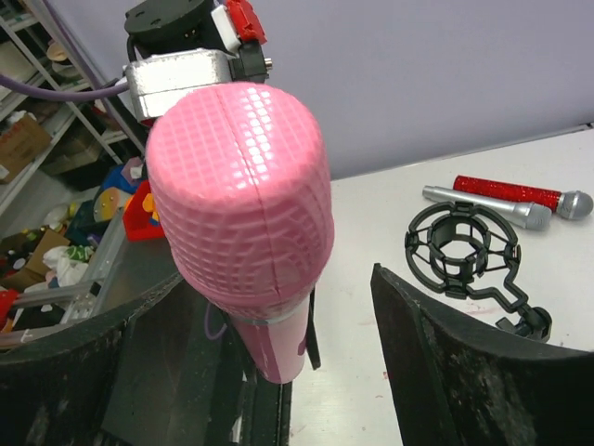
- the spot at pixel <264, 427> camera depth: 23.0 inches.
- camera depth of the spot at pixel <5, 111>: 75.2 inches.
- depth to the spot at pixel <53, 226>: 87.0 inches.
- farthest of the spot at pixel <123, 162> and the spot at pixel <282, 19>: The spot at pixel <123, 162>.
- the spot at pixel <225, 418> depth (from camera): 24.0 inches.
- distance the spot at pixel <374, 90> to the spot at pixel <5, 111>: 82.0 inches.
